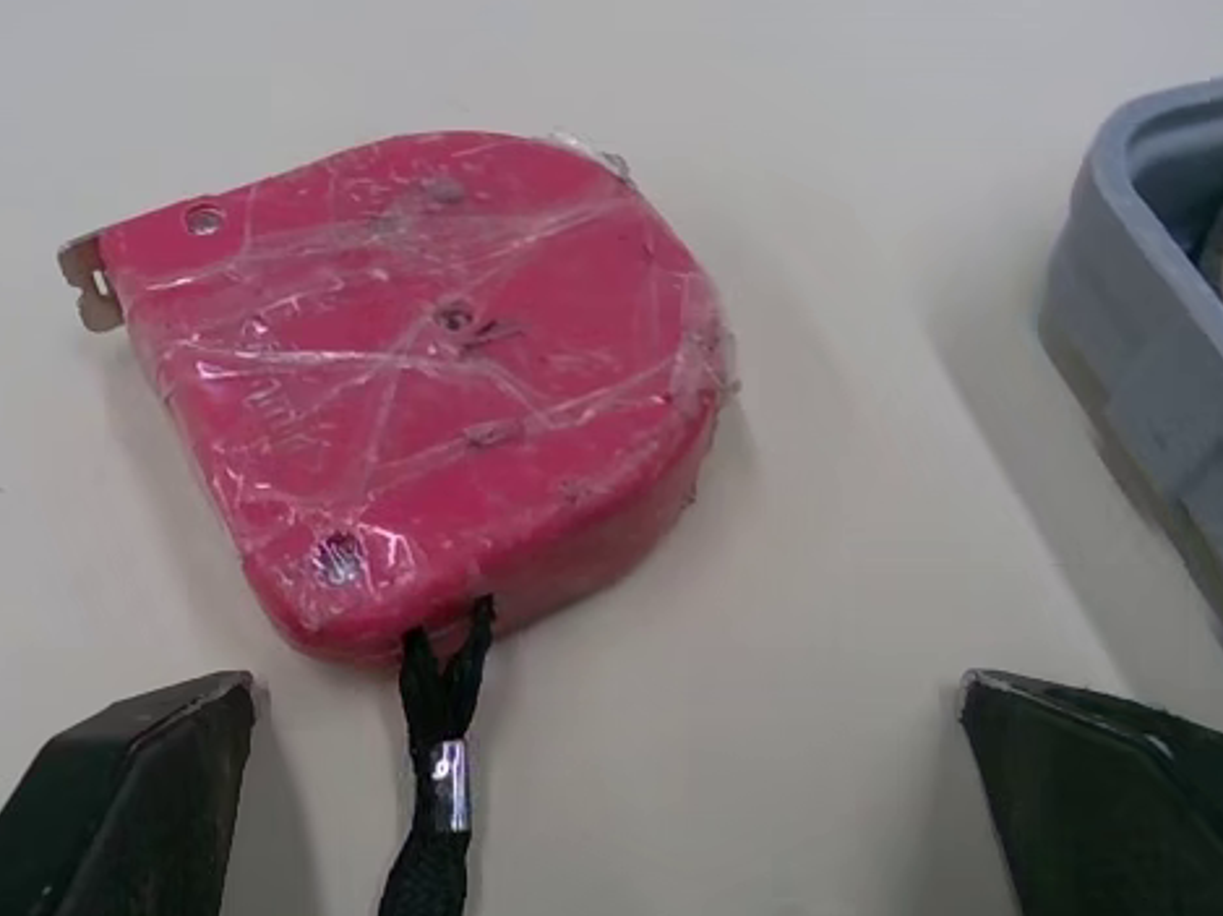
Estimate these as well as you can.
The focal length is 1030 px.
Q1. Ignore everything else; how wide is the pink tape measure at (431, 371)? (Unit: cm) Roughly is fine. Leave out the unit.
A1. 6

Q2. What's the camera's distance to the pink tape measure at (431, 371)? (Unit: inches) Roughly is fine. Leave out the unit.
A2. 4

